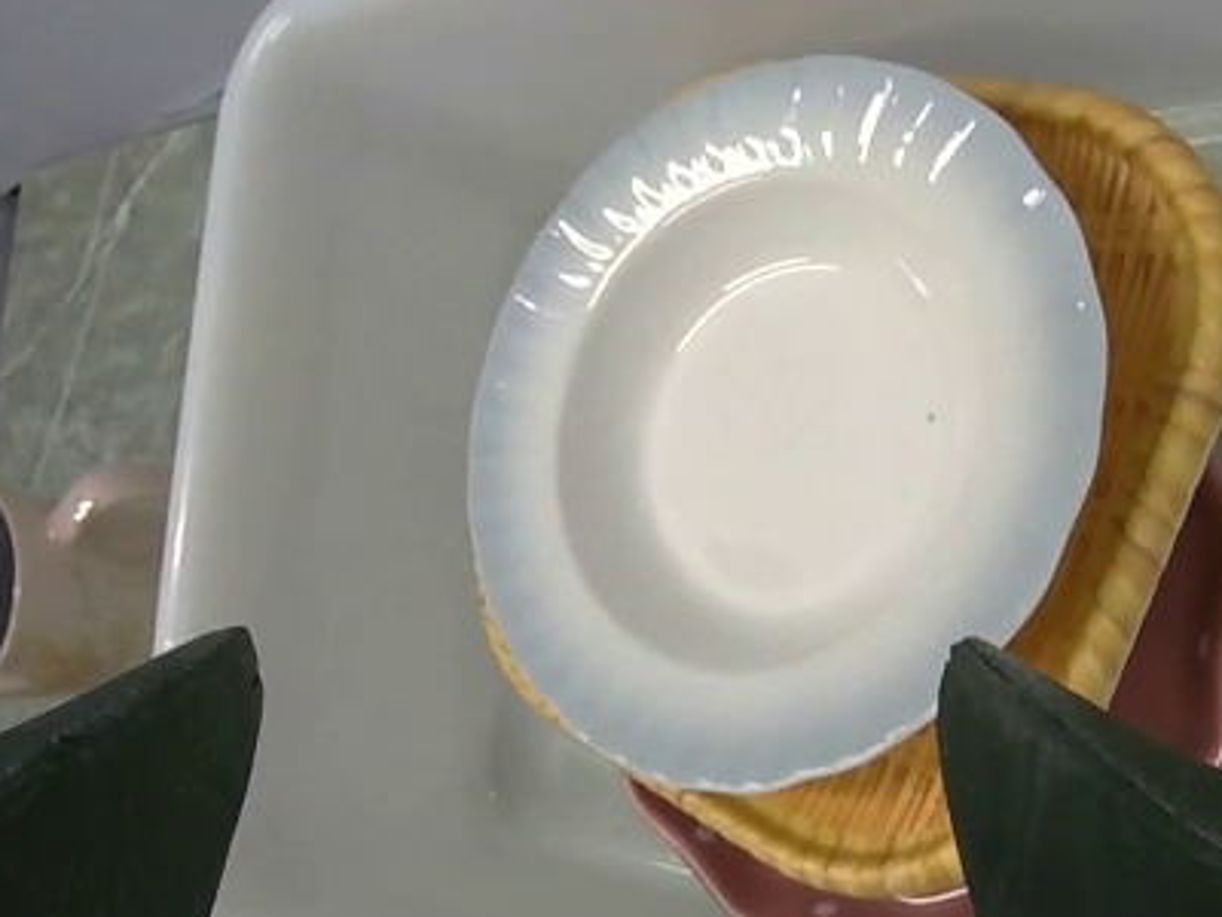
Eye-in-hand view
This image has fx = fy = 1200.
Q: What's the actual width across the cream plate at (786, 414)? I need it in meters.
A: 0.18 m
Q: Compute the depth of the cream plate at (786, 414) in camera coordinates. I need it in meters.
A: 0.31 m
